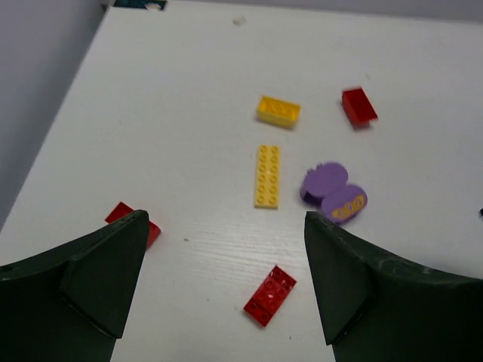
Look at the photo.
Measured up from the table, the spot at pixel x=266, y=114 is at 19 mm.
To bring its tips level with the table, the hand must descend 239 mm.
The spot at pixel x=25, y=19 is 86 mm above the table.
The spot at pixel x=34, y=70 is 31 mm above the table.
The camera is 381 mm above the table.
